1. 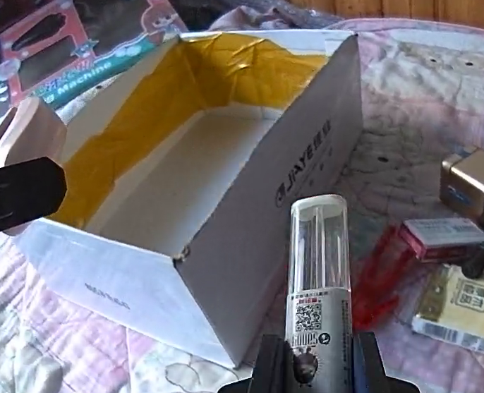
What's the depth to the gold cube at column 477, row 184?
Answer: 316mm.
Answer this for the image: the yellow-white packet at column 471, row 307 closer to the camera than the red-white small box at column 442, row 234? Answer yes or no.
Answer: Yes.
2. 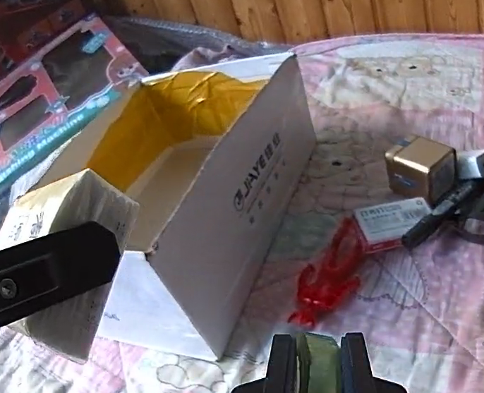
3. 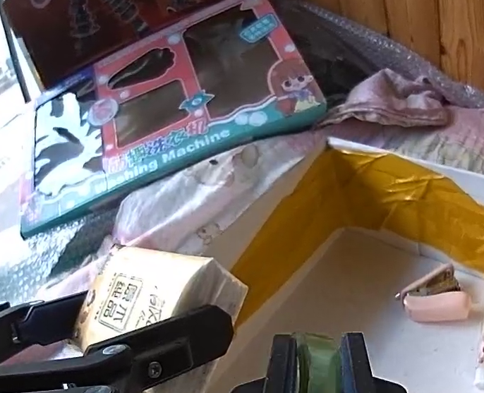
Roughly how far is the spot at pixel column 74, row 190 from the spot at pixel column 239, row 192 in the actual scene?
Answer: 250mm.
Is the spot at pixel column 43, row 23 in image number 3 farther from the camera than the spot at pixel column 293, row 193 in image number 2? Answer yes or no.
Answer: Yes.
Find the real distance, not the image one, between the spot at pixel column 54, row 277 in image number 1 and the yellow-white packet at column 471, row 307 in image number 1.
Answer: 343mm.
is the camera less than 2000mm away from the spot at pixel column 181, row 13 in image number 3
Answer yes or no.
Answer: Yes.
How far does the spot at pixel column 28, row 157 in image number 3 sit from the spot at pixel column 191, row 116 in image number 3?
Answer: 296mm.
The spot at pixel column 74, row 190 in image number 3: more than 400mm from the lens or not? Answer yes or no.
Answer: Yes.
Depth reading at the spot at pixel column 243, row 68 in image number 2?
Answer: 501mm.
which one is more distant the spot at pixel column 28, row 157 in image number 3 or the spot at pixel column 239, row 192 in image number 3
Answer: The spot at pixel column 28, row 157 in image number 3.
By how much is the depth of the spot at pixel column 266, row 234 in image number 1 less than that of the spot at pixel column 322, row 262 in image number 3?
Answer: 135mm.
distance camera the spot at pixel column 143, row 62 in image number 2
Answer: 890mm.
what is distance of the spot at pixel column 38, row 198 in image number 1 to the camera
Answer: 129mm.
